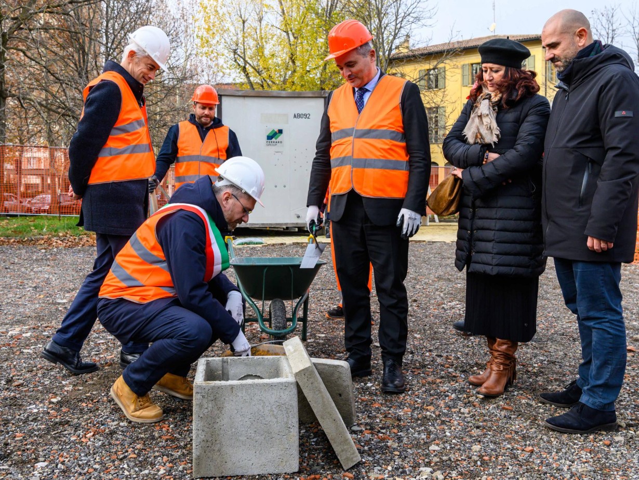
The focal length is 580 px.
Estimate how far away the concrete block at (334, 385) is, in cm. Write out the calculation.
Opposite edges: (311, 357), (311, 423)
Actual size ≈ 32.8 cm
Size in pixels = 423 - 357 = 66 px
Distance = focal length · actual size / size in pixels = 580 · 32.8 / 66 = 288.2 cm
